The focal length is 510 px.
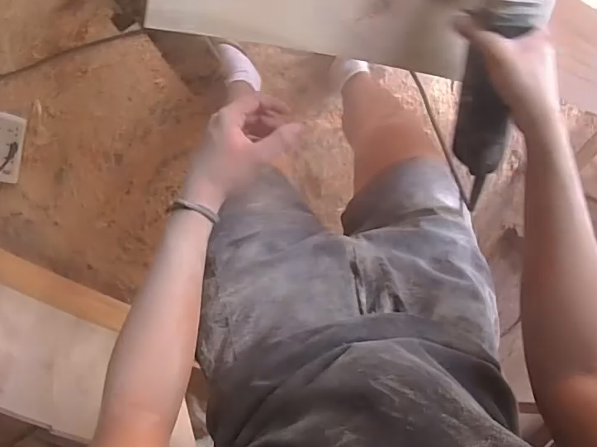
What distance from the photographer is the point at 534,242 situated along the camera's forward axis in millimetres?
415

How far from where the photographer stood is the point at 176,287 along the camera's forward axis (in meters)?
0.47

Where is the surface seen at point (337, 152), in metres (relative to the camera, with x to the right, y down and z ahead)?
(0.108, -0.198, 1.415)

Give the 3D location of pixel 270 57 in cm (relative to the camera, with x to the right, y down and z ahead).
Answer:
(-6.7, -40.6, 119.8)

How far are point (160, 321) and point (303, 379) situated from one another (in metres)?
0.14

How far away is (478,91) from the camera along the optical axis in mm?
499

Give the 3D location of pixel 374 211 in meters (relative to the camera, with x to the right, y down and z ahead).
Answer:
(0.097, -0.015, 0.652)

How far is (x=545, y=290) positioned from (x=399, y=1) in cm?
31.4

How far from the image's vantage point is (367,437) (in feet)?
0.97

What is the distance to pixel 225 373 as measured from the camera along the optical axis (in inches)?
19.42

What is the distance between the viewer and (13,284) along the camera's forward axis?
3.918 feet

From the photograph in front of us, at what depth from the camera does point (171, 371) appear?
0.45 meters

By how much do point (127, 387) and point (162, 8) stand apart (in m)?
0.35

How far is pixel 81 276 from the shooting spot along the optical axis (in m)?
1.45

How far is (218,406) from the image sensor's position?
48.1 cm
